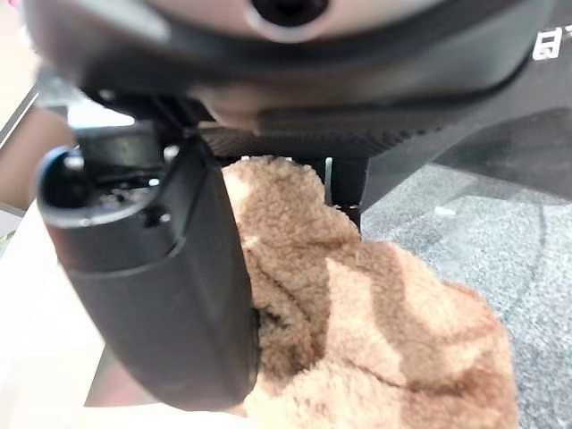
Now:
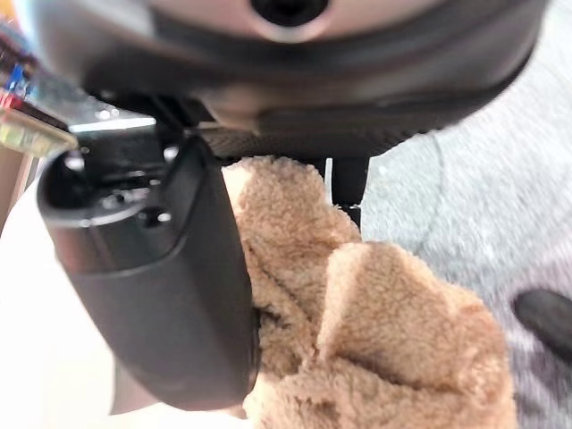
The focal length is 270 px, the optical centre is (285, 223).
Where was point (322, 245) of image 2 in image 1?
moved
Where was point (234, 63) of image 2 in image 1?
on the gripper
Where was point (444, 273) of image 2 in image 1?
hidden
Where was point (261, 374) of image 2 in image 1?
moved
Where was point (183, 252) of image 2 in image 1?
on the gripper
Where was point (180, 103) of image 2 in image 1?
on the gripper
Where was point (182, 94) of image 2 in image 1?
on the gripper
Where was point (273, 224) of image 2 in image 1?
moved
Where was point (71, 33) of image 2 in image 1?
on the gripper
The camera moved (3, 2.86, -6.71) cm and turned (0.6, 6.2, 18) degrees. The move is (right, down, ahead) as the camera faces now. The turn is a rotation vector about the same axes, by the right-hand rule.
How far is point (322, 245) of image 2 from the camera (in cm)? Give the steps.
Same point in image 1: it moved, so can't triangulate
Estimated depth ≈ 9.1 cm
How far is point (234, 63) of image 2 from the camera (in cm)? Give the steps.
Same point in image 1: it moves with the camera, so can't triangulate
Estimated depth ≈ 4.6 cm
